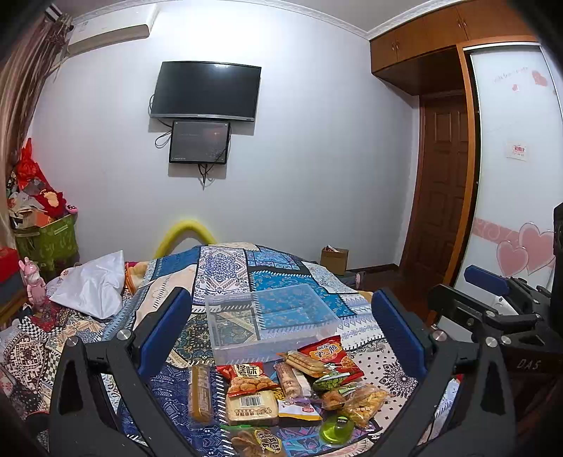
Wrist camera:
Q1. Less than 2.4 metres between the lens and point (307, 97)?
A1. yes

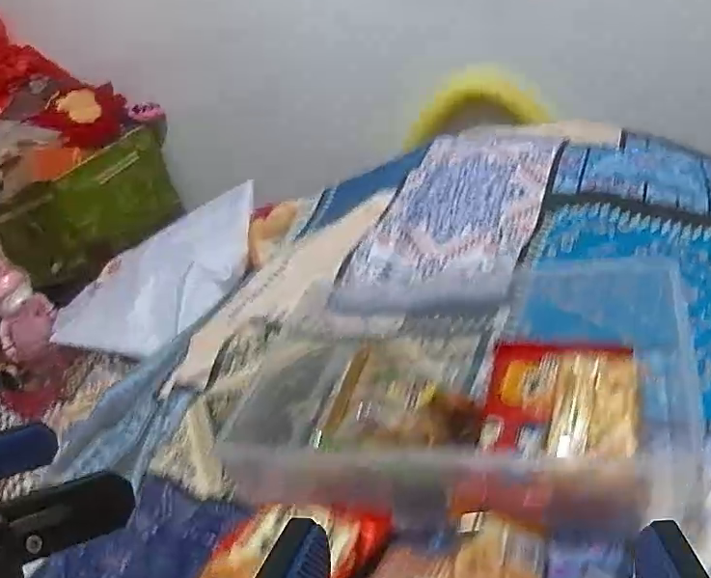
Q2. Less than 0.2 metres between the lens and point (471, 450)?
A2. no

